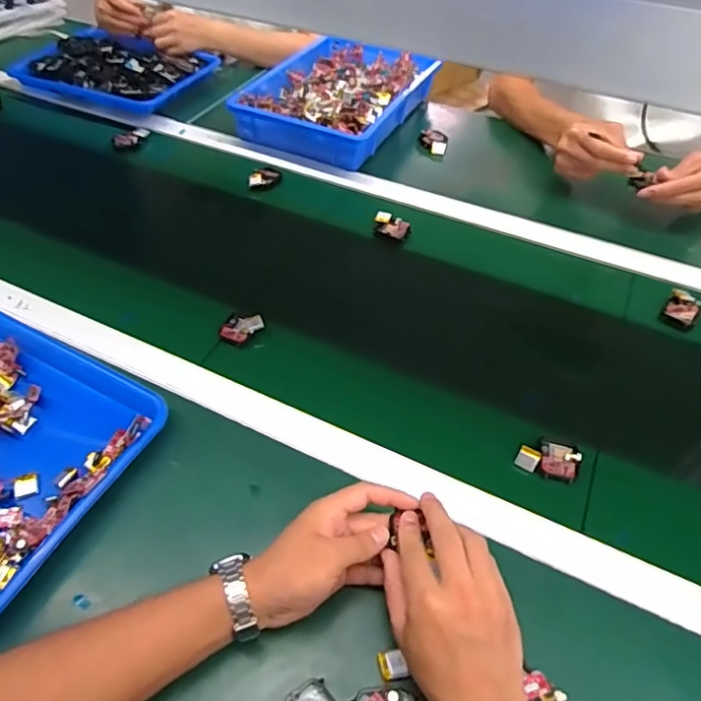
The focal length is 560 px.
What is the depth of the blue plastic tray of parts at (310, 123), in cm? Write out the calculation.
Opposite edges: (227, 108), (440, 63)
Real size ≈ 37.9 cm
Size in pixels = √((440 - 227)² + (108 - 63)²) = 218 px
Depth = focal length · real size / size in pixels = 560 · 37.9 / 218 = 97.4 cm
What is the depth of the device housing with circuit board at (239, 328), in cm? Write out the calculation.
Opposite edges: (219, 329), (263, 329)
Real size ≈ 5.1 cm
Size in pixels = 263 - 219 = 44 px
Depth = focal length · real size / size in pixels = 560 · 5.1 / 44 = 64.9 cm
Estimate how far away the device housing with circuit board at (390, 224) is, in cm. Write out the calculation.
Opposite edges: (373, 218), (409, 235)
Real size ≈ 5.5 cm
Size in pixels = √((409 - 373)² + (235 - 218)²) = 40 px
Depth = focal length · real size / size in pixels = 560 · 5.5 / 40 = 77.0 cm
